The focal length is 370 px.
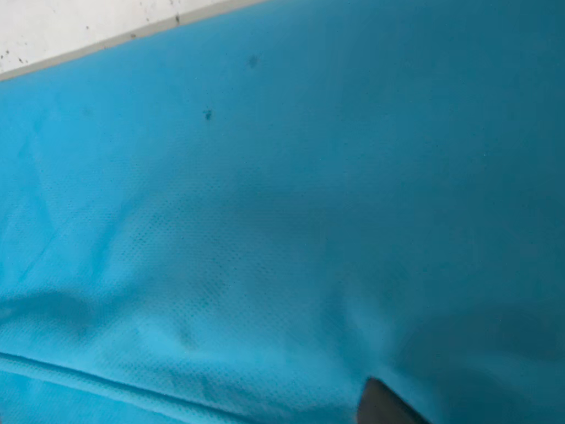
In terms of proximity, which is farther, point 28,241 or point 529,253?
point 28,241

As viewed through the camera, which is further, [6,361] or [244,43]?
[6,361]

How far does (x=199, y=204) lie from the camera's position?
12.9 centimetres

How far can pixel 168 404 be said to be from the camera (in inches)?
5.41

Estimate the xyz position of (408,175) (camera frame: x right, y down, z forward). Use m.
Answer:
(0.032, -0.010, 0.115)

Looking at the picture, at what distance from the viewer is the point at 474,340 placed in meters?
0.115

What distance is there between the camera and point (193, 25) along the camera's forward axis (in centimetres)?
12.5

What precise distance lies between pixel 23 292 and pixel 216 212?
10.6 cm

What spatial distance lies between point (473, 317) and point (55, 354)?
149 mm

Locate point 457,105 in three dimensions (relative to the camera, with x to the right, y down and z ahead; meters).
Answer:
(0.042, -0.026, 0.110)

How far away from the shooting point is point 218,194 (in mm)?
127

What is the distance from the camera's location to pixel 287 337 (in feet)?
0.413

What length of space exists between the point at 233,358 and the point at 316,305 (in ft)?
0.113

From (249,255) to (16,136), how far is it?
0.122m

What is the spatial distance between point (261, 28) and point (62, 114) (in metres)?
0.091

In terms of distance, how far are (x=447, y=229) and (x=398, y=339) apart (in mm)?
32

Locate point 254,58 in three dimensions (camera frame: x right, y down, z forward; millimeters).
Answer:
(-9, -46, 120)

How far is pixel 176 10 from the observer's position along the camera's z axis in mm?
129

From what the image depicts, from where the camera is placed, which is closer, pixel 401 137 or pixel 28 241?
pixel 401 137

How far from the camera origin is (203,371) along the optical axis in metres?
0.134

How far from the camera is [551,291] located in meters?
0.111
